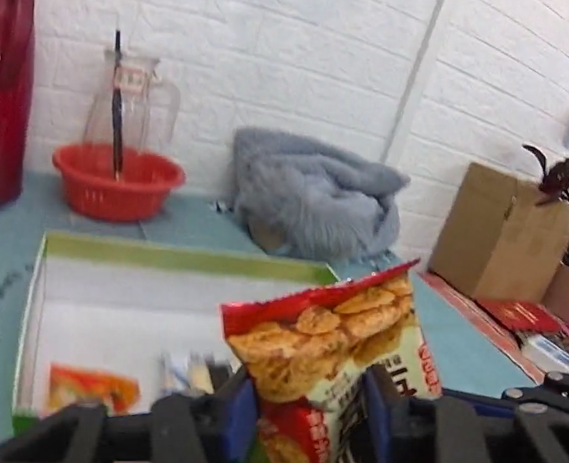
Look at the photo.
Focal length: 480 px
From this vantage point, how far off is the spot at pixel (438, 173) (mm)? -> around 936mm
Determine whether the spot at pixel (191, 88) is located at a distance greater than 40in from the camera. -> no
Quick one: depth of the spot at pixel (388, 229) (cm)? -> around 76.0cm
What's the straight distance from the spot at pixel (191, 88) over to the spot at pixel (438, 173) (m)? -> around 0.516m
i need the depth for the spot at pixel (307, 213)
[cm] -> around 61.8cm
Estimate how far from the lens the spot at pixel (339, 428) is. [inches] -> around 5.1in
